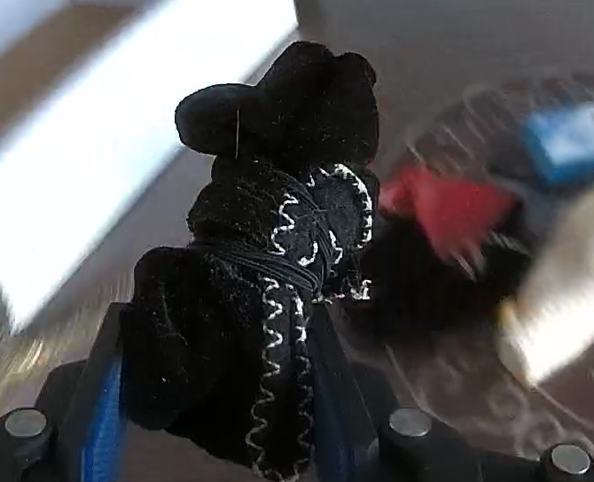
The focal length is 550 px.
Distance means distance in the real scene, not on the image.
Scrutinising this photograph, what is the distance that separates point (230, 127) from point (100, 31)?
1.478 ft

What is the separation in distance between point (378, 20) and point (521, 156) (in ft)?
0.613

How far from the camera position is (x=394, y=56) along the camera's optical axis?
0.396m

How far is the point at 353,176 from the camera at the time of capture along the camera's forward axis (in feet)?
0.426

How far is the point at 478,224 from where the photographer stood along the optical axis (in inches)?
9.49

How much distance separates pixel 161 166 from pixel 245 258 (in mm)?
258

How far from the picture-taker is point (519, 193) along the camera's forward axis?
0.981 ft

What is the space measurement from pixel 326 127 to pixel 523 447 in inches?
6.84

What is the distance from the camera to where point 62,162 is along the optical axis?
275 mm

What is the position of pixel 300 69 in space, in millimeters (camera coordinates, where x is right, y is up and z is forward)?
(1, 44, 138)

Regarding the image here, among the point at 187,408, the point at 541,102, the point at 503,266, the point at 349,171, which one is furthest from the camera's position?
the point at 541,102

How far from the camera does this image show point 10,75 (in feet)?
1.560

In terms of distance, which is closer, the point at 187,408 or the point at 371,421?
the point at 371,421

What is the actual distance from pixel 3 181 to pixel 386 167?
217 millimetres

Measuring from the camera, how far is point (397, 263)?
0.831ft

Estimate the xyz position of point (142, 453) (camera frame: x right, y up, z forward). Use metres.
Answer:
(-0.069, -0.101, 0.236)

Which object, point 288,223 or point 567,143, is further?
point 567,143

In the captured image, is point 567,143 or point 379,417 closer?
point 379,417

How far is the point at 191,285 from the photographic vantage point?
0.368 feet

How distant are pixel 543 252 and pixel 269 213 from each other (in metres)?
0.166

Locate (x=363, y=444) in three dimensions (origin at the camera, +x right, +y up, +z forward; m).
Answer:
(0.011, -0.031, 0.080)

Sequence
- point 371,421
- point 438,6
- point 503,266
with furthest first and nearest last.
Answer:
point 438,6, point 503,266, point 371,421

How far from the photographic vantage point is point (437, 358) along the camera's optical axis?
24.8 cm
